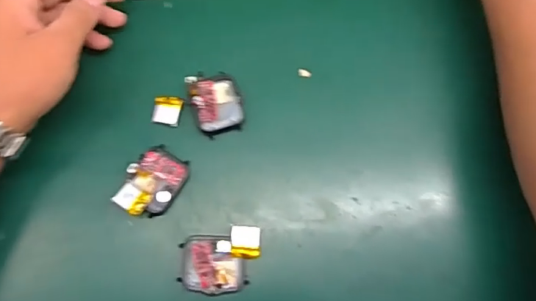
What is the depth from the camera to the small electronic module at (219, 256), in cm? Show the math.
Edge pixels: (182, 254), (260, 254)
True span parallel to the image plane: about 5.5 cm
Span in the image = 260 - 182 = 78 px
Focal length: about 460 px
Depth = focal length * true span / span in the image = 460 * 5.5 / 78 = 32.4 cm
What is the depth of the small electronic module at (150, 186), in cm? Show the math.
Edge pixels: (169, 152), (130, 215)
True span parallel to the image plane: about 5.4 cm
Span in the image = sqrt((169 - 130)^2 + (215 - 152)^2) = 74 px
Depth = focal length * true span / span in the image = 460 * 5.4 / 74 = 33.6 cm
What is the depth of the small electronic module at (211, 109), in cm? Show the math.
Edge pixels: (200, 75), (217, 134)
True span parallel to the image plane: about 4.8 cm
Span in the image = sqrt((217 - 200)^2 + (134 - 75)^2) = 61 px
Depth = focal length * true span / span in the image = 460 * 4.8 / 61 = 36.2 cm
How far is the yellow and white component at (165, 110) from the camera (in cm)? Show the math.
Edge pixels: (170, 96), (164, 125)
True span parallel to the image plane: about 2.2 cm
Span in the image = sqrt((170 - 164)^2 + (125 - 96)^2) = 30 px
Depth = focal length * true span / span in the image = 460 * 2.2 / 30 = 33.7 cm
